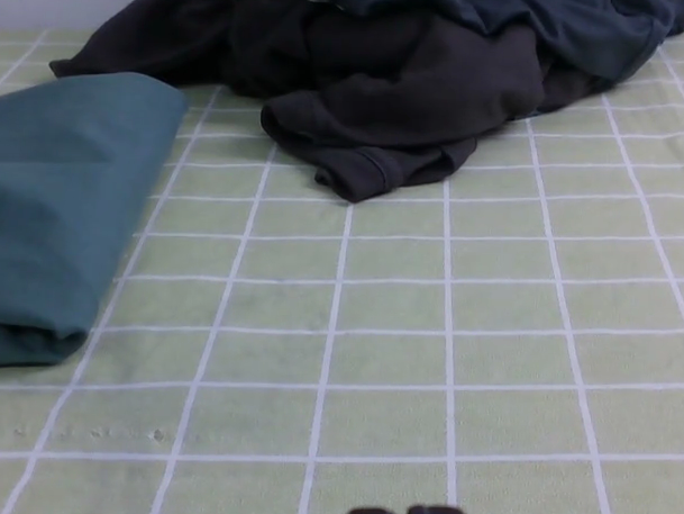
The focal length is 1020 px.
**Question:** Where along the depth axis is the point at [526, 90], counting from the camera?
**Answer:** 54.4 cm.

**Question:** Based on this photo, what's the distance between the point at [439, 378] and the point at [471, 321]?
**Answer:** 4.1 cm.

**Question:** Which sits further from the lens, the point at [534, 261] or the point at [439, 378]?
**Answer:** The point at [534, 261].

